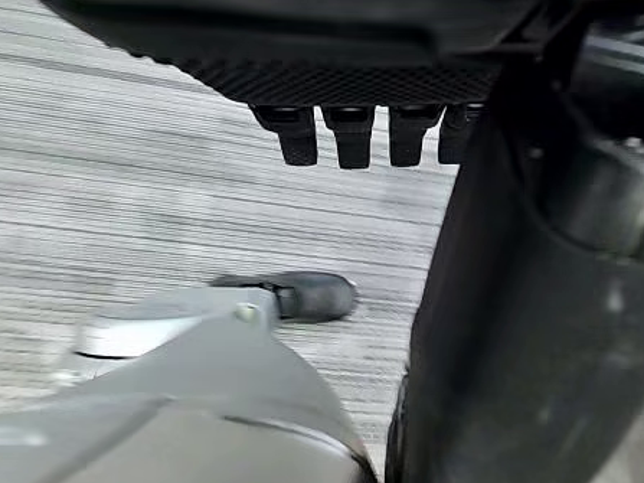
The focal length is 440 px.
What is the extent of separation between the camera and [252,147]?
585mm

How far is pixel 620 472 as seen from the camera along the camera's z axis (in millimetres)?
596

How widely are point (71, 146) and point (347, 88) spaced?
594 mm

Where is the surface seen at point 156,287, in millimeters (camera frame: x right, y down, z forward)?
(-204, 57, 591)

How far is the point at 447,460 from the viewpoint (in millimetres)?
74

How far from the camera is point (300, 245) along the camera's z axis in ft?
1.935

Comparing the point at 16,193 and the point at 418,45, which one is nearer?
the point at 418,45

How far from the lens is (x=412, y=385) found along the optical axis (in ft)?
0.249

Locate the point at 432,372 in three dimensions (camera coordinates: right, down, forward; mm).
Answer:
(18, 21, 69)

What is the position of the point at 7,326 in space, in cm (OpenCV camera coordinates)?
(-37.1, 10.0, 59.1)

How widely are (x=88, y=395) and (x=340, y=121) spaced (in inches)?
4.82

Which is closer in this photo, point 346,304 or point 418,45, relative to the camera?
point 418,45

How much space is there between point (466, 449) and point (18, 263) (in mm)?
645

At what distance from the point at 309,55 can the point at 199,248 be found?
544mm

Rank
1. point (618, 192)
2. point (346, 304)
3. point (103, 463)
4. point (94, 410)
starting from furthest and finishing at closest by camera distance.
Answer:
point (346, 304) > point (94, 410) > point (103, 463) > point (618, 192)

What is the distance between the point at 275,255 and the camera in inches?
23.23

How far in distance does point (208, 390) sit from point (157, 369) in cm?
3.1

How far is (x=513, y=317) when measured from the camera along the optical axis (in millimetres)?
54

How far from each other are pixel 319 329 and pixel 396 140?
1.537 ft

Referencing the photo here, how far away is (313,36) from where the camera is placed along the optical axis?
62 mm

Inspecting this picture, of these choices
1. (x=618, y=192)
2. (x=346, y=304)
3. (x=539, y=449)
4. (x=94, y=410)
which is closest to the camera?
(x=618, y=192)

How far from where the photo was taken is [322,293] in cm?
56.8

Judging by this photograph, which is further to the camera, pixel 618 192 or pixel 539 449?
pixel 539 449
